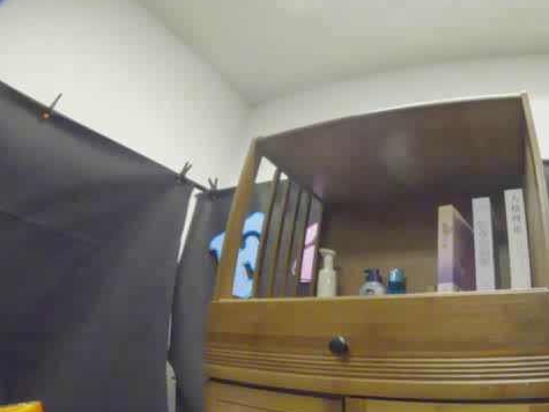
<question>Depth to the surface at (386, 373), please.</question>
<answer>Its depth is about 41 cm.</answer>
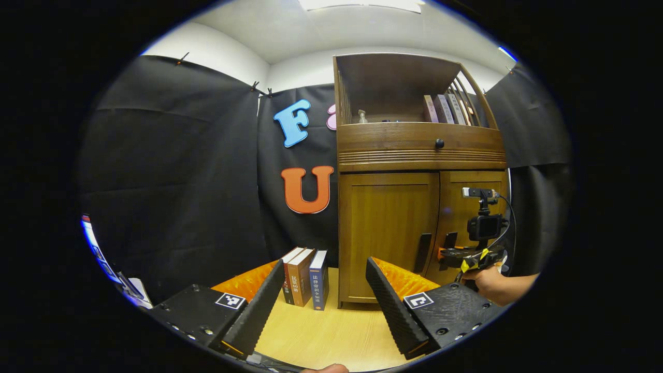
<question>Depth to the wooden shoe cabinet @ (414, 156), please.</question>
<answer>Its depth is about 37 cm.</answer>
